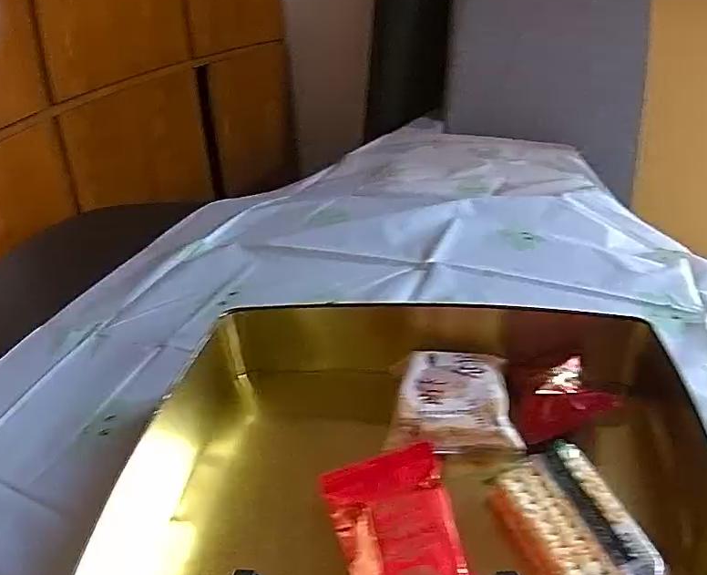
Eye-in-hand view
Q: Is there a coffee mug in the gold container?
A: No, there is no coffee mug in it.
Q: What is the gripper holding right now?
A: Nothing that can be seen.
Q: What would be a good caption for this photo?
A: A few wrapped snacks sit in a shiny gold tray on a table with a creased white cover.
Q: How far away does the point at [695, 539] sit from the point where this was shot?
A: 21.5cm
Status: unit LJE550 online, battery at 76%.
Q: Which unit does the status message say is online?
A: LJE550
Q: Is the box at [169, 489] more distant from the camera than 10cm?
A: Yes
